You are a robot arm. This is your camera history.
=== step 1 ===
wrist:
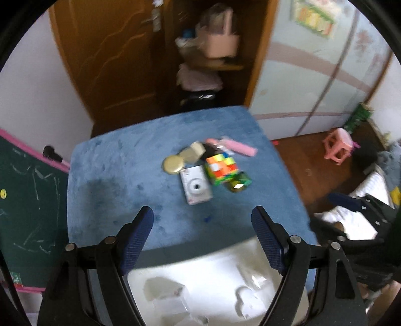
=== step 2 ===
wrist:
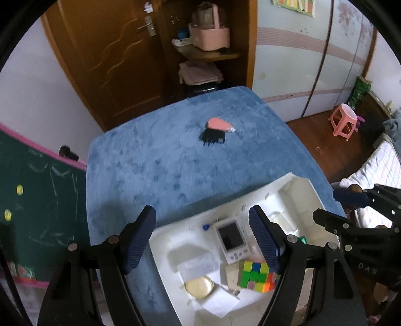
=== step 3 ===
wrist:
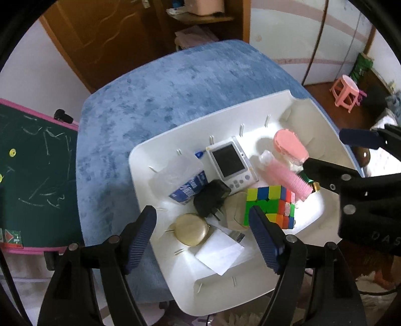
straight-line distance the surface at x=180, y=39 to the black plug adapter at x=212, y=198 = 44 inches
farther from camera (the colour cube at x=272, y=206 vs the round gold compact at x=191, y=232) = the round gold compact
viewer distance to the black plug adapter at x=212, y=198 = 8 inches
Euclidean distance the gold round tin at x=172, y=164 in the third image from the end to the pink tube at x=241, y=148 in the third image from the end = 7 inches
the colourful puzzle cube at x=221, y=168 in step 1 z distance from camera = 13 inches
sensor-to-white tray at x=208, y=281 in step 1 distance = 10 inches
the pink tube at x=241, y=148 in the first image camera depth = 15 inches
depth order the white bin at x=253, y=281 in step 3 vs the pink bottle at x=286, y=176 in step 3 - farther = the pink bottle
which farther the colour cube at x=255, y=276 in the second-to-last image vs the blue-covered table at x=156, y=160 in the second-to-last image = the blue-covered table
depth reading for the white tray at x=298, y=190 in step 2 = 10 inches
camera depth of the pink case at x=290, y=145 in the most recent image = 8 inches
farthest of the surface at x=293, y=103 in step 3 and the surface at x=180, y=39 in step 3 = the surface at x=180, y=39 in step 3
